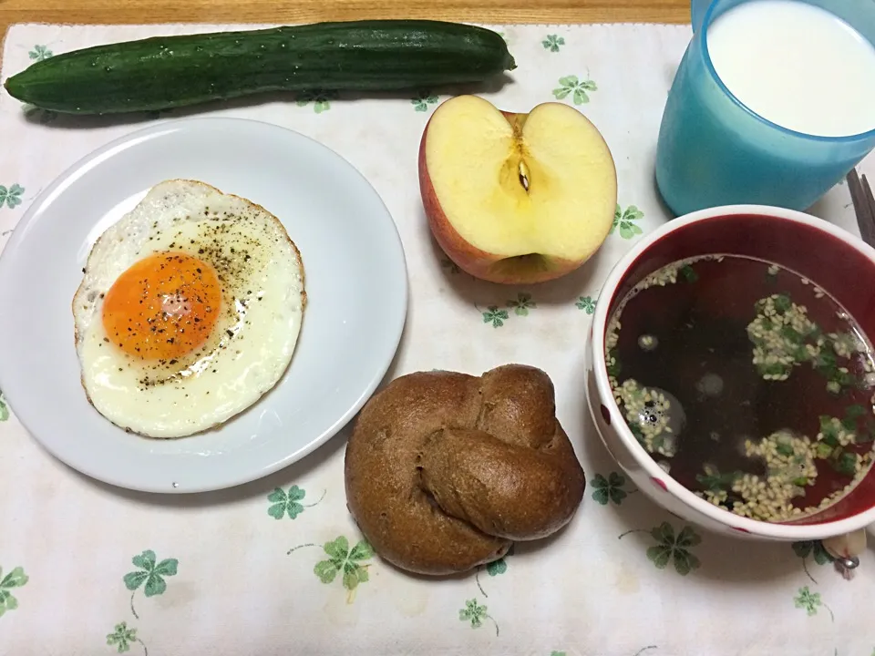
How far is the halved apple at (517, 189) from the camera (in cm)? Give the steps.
Opposite edges: (420, 189), (616, 189)
Physical span ≈ 8.0 cm
Span in pixels = 616 - 420 = 196 px
Focal length ≈ 720 px
Distance = focal length · physical span / span in pixels = 720 · 8.0 / 196 = 29.4 cm
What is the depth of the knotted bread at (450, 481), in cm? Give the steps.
Opposite edges: (345, 469), (583, 469)
Physical span ≈ 8.4 cm
Span in pixels = 583 - 345 = 238 px
Distance = focal length · physical span / span in pixels = 720 · 8.4 / 238 = 25.4 cm
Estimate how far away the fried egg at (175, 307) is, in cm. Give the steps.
Opposite edges: (181, 179), (181, 437)
Physical span ≈ 11.0 cm
Span in pixels = 437 - 179 = 258 px
Distance = focal length · physical span / span in pixels = 720 · 11.0 / 258 = 30.7 cm
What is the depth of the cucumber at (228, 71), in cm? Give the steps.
Opposite edges: (6, 88), (504, 43)
Physical span ≈ 23.7 cm
Span in pixels = √((504 - 6)² + (88 - 43)²) = 500 px
Distance = focal length · physical span / span in pixels = 720 · 23.7 / 500 = 34.1 cm
